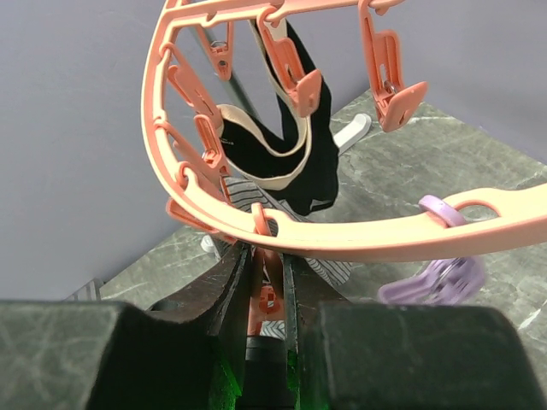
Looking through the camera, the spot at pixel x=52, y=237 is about 571mm away.
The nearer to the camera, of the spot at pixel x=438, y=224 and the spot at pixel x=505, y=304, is the spot at pixel x=438, y=224.
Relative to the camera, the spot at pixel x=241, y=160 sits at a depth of 256mm.
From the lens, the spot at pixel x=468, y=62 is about 482mm away.
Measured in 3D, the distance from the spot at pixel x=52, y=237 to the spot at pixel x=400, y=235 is 638mm.
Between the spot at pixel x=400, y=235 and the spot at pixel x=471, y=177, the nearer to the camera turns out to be the spot at pixel x=400, y=235.
